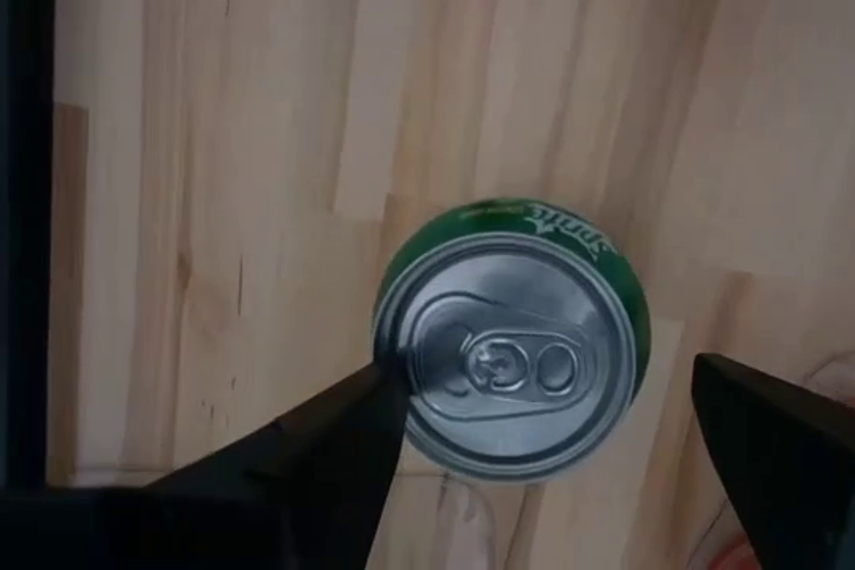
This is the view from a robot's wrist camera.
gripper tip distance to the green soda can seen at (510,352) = 12 mm.
